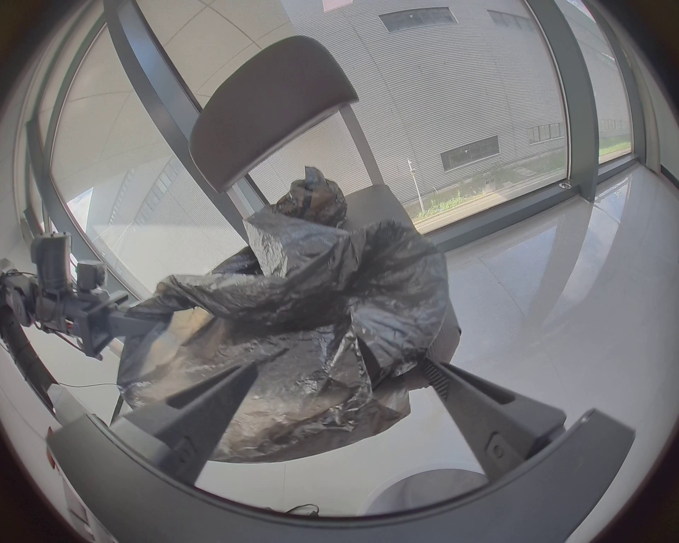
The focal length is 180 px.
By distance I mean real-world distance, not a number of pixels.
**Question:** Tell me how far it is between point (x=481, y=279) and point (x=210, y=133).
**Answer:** 867 mm

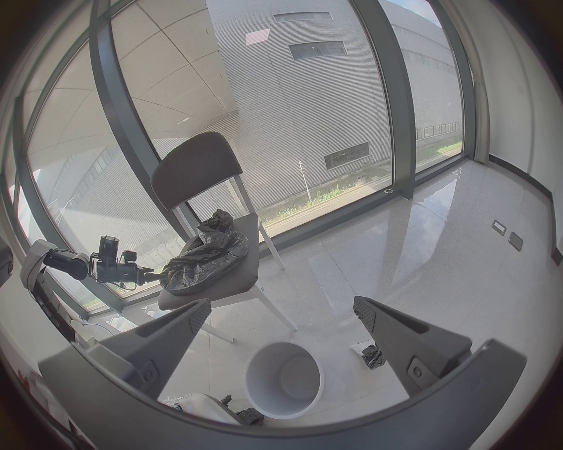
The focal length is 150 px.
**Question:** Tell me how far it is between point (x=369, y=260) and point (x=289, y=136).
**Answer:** 785 mm

